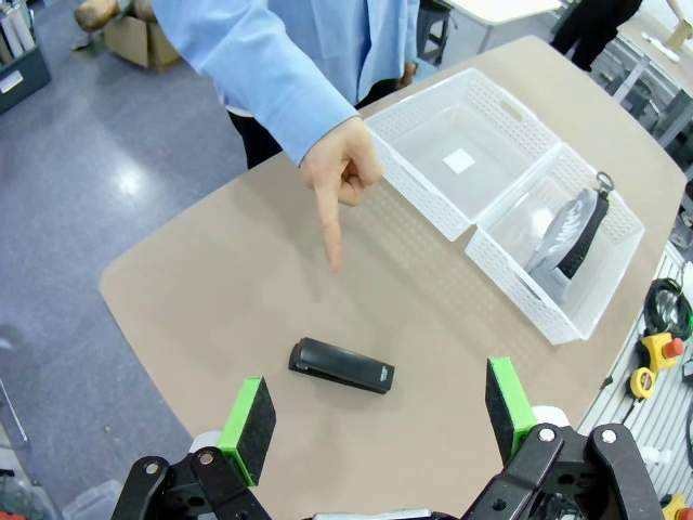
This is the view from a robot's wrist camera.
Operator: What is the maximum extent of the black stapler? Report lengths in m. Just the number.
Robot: 0.117
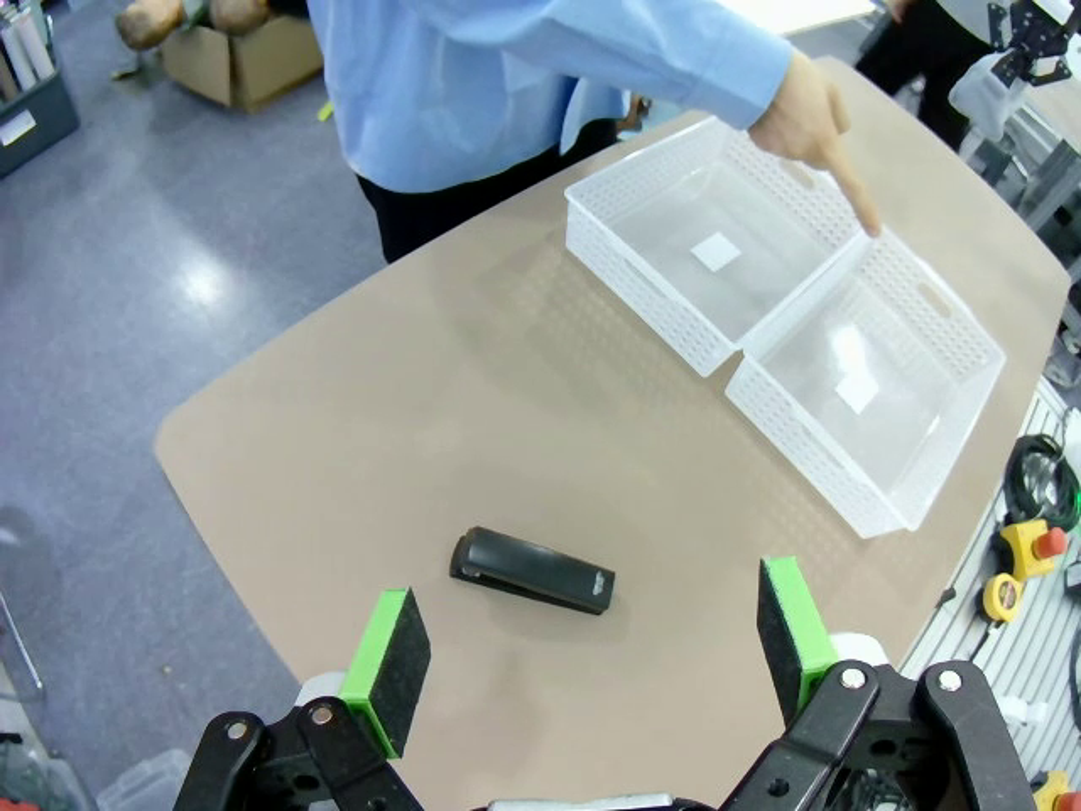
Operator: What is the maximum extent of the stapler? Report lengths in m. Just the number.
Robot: 0.117
